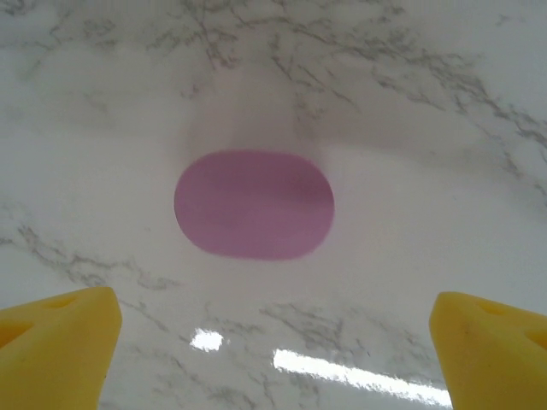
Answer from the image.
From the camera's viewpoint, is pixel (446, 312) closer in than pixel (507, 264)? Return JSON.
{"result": true}

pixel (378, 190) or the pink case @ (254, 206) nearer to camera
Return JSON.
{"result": "pink case @ (254, 206)"}

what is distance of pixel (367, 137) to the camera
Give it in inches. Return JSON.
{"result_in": 5.4}

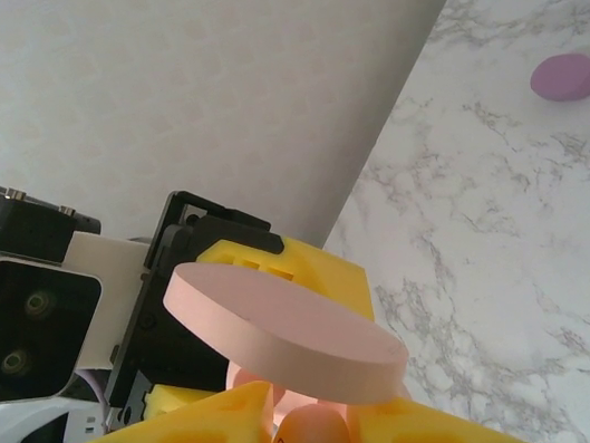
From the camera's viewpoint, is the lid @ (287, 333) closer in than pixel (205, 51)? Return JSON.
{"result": true}

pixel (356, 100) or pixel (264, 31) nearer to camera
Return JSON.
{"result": "pixel (264, 31)"}

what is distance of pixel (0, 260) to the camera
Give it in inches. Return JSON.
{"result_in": 4.7}

